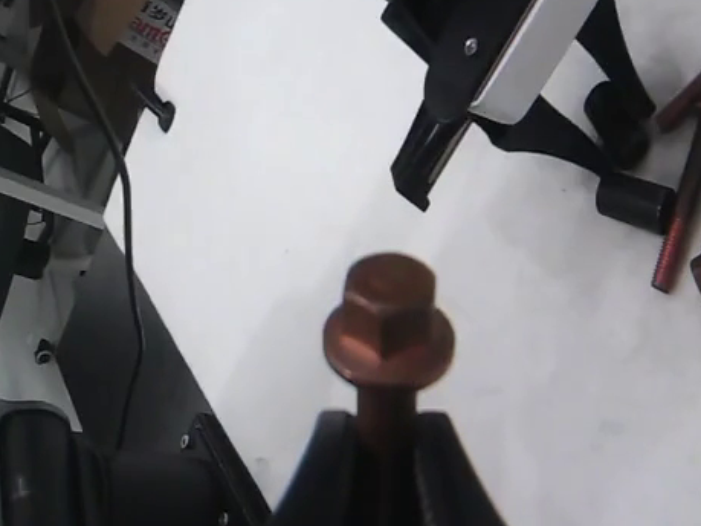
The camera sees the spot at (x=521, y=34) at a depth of 210 millimeters.
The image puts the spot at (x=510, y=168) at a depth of 391 millimeters.
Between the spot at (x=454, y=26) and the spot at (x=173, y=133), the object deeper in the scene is the spot at (x=173, y=133).
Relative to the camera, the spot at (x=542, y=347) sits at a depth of 356 millimeters.
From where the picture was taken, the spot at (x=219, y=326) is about 544 millimeters away.
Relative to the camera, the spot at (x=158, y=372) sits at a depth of 586 millimeters.
